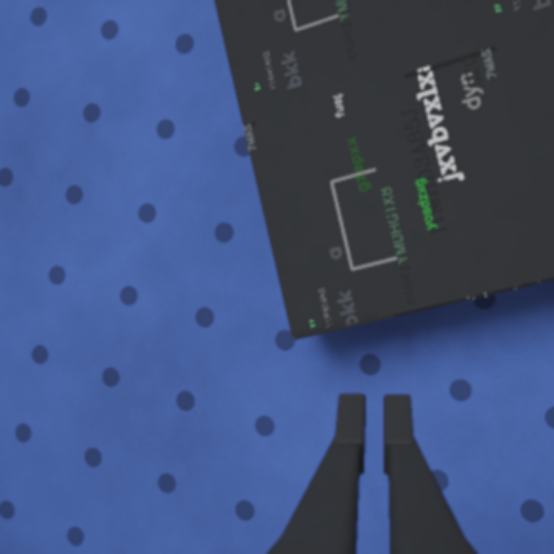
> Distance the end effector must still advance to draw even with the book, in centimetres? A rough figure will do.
About 9 centimetres.
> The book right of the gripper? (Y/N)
Y.
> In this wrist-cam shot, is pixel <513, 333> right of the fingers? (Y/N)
Y.
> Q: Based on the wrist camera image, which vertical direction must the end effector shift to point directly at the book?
Up.
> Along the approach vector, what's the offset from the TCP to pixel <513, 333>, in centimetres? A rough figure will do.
About 9 centimetres.
